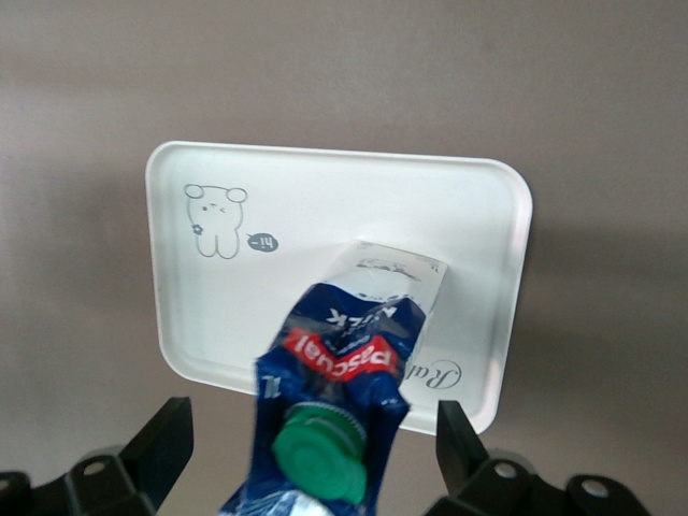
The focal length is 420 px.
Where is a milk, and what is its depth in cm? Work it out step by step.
Location: (349, 356)
Opposite edges: (255, 367), (408, 410)
Size in the image = sqrt((408 - 255)**2 + (410 - 367)**2) = 159 px
Real size ~ 5.7 cm
Depth = focal length * real size / size in the image = 420 * 5.7 / 159 = 15.1 cm
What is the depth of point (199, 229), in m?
0.370
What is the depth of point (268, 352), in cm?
15.5
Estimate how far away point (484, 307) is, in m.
0.314
